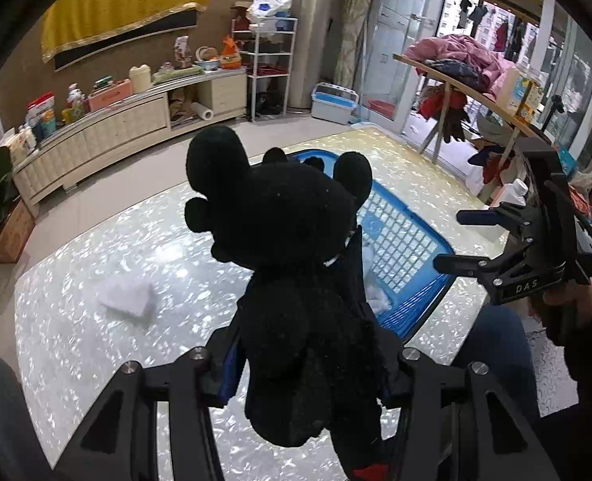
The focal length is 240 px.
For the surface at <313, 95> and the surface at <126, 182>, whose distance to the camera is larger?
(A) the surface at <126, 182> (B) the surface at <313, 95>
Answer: B
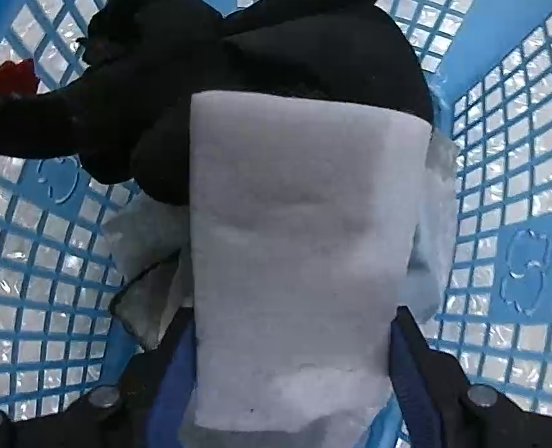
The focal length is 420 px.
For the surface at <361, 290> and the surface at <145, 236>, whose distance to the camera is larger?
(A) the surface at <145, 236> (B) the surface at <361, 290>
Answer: A
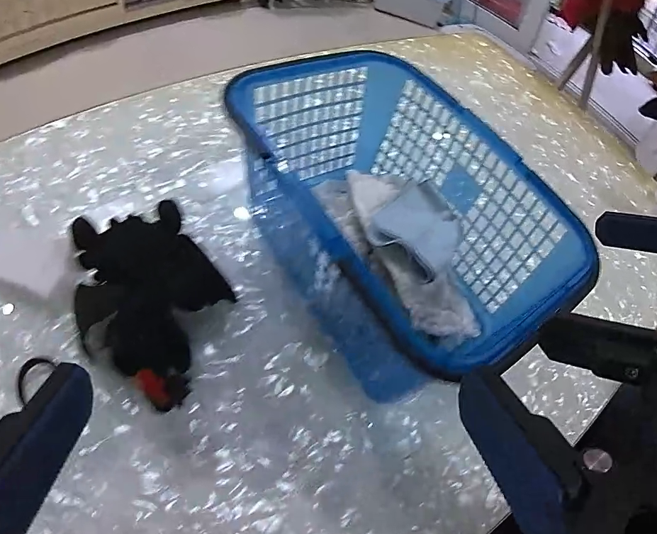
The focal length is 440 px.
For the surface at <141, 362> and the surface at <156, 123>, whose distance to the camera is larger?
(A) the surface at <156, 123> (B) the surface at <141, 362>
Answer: A
